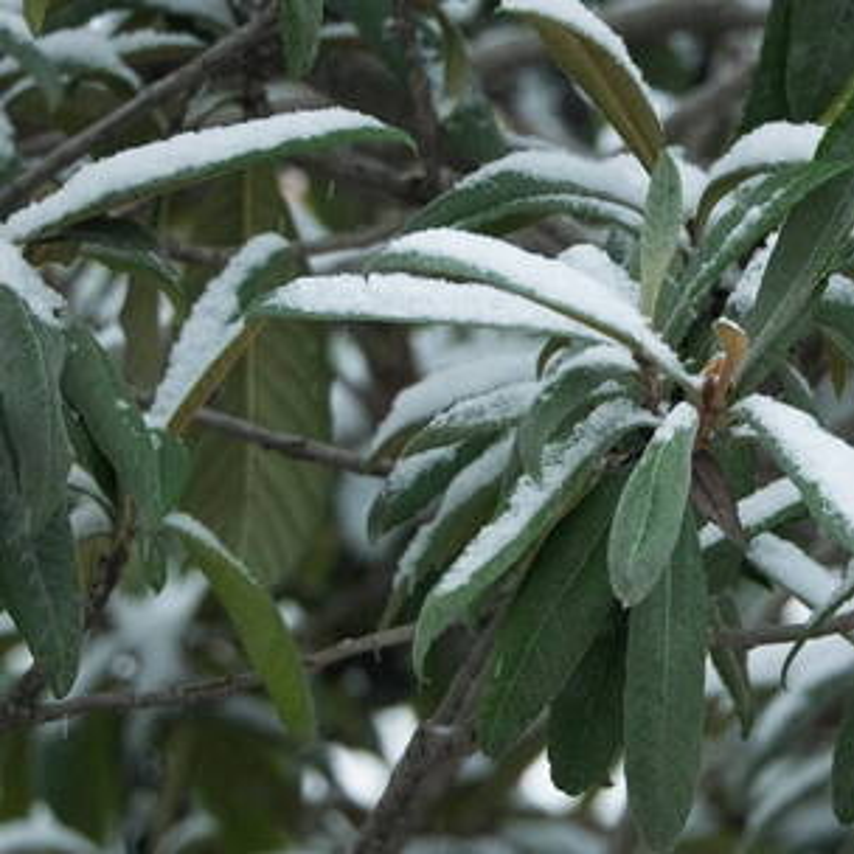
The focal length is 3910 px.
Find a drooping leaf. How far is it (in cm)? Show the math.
Position in the image: (549, 622)
Opposite edges: (493, 754), (613, 478)
Apparent size = √((613 − 493)² + (754 − 478)²) = 301 px
Real size ≈ 13.5 cm
Depth = focal length × real size ÷ apparent size = 3910 × 13.5 ÷ 301 = 175.4 cm
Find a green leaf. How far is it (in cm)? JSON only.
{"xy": [841, 192], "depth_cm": 170.4}
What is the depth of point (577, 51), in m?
1.901
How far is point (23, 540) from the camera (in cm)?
180.2
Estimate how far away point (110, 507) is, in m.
1.979
